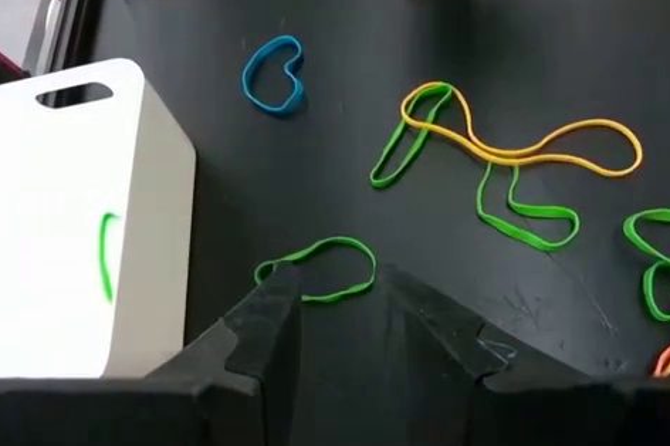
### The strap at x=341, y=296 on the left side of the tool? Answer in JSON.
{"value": false}

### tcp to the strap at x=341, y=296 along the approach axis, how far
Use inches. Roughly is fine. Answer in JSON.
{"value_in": 5}

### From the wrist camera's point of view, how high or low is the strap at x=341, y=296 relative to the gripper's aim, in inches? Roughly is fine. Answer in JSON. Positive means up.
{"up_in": -3}

